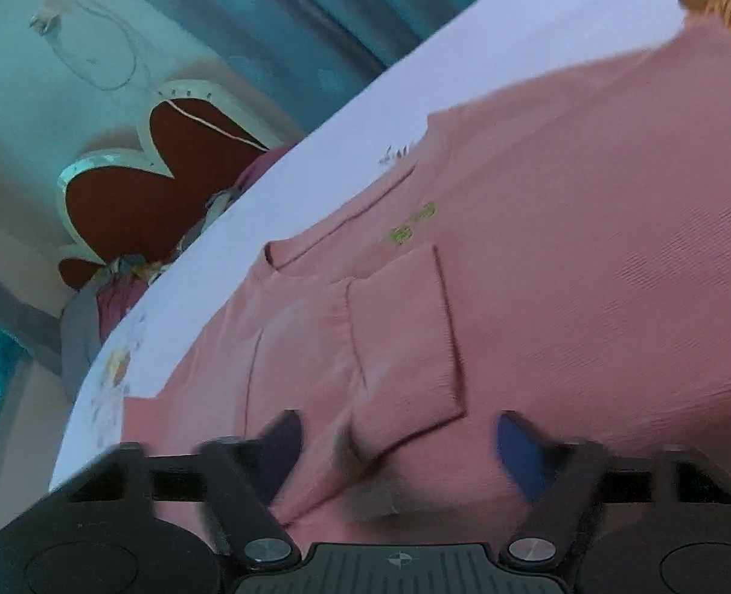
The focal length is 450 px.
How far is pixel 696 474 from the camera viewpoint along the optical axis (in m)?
0.066

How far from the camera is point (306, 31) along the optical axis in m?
1.080

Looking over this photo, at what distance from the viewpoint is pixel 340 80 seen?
3.923ft

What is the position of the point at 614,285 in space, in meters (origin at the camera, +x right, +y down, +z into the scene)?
(0.095, -0.005, 0.152)

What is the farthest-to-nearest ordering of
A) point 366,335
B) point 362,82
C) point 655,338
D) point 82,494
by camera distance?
point 362,82 → point 366,335 → point 655,338 → point 82,494

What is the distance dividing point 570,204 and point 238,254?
0.351m

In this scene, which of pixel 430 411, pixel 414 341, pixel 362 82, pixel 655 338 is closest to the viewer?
pixel 655 338

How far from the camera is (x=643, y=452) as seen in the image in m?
0.116

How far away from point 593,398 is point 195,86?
1473 millimetres

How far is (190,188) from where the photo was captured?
154.4cm

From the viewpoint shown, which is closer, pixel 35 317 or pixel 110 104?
pixel 110 104

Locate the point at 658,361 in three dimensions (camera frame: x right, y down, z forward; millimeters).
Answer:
(98, 21, 126)

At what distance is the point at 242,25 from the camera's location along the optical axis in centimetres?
106.5

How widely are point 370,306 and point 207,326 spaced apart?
0.227 meters

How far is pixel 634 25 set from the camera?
208 mm

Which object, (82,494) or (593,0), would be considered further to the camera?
(593,0)

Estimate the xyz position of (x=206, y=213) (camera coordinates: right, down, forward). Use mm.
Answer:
(-599, -311, 1582)

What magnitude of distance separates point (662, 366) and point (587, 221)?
0.247 ft

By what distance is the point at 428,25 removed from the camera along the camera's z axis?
1075 mm

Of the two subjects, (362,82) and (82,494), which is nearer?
(82,494)

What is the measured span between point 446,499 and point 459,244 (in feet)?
0.412

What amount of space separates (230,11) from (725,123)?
1.266 meters

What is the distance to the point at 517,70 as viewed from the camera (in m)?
0.268
